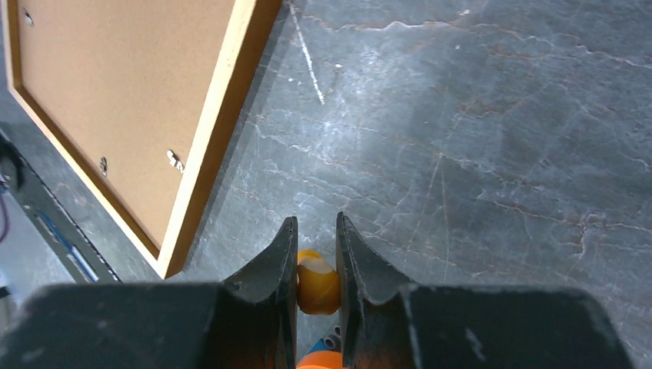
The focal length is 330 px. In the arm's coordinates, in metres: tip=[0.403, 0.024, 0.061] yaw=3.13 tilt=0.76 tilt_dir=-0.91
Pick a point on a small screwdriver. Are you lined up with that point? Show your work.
Small screwdriver: pixel (317, 283)
Going straight down, the gripper lands at: (371, 187)
Error right in the image ≈ 0.017 m, after correcting for the viewing angle (in raw pixels, the point is left of the landing spot)
Error up in the image ≈ -0.008 m
Image right, in the arm's axes = (cos(yaw), sin(yaw)) = (cos(3.13), sin(3.13)) = (-1.000, 0.012)
Image up, in the arm's axes = (-sin(yaw), cos(yaw)) = (-0.012, -1.000)
Move = error right × image right + error up × image up = 0.017 × (-1.000, 0.012) + (-0.008) × (-0.012, -1.000) = (-0.017, 0.008) m
Target = tip + move = (0.403, 0.024) + (-0.017, 0.008) = (0.386, 0.032) m
Distance to move = √((-0.017)² + 0.008²) = 0.019 m
Lined up (within 0.02 m)? 0.019 < 0.02, so yes
